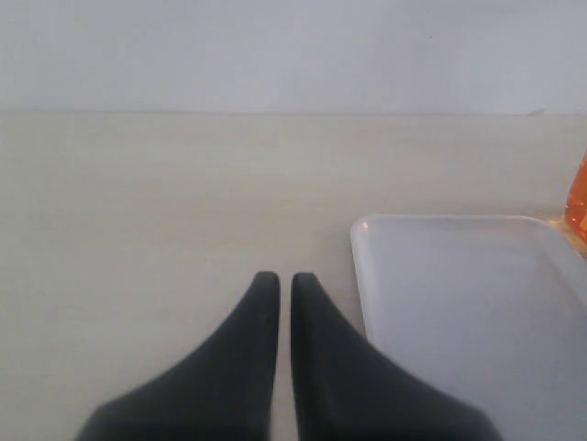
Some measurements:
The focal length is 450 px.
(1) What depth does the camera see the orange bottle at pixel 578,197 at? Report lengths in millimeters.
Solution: 437 millimetres
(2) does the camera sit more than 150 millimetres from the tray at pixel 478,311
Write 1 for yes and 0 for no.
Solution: 1
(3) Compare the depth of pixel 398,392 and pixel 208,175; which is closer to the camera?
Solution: Pixel 398,392
